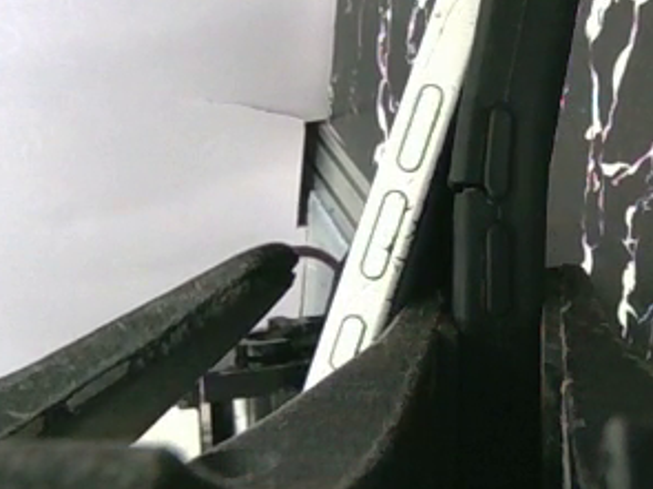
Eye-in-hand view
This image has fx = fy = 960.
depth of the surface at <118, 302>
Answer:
0.817 m
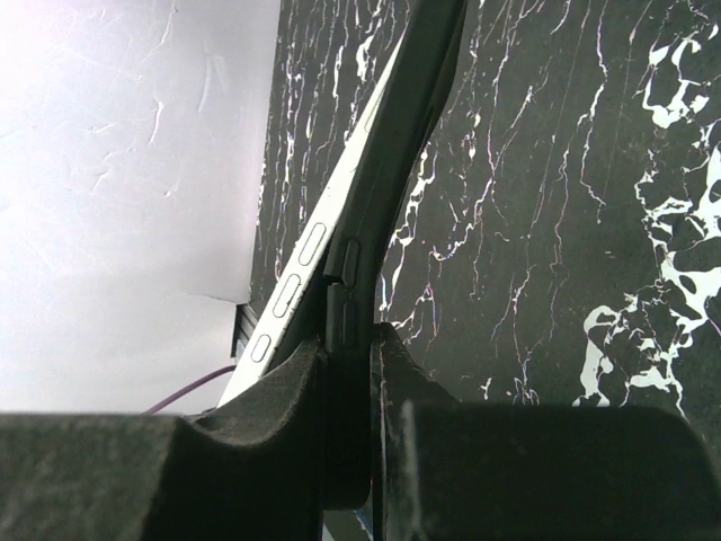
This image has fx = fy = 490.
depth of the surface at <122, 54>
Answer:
0.626 m
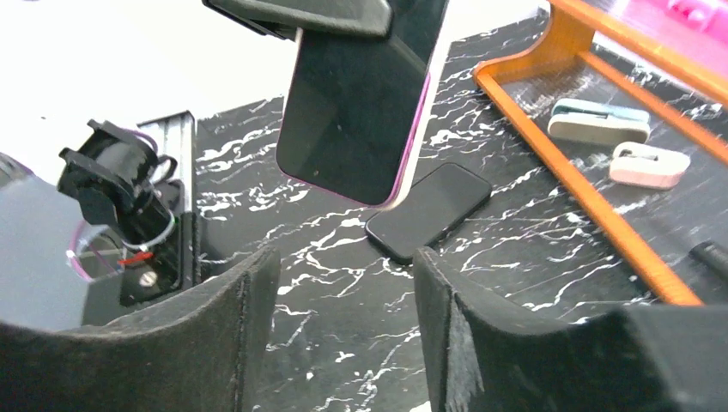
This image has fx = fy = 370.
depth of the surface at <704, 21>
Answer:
0.325 m
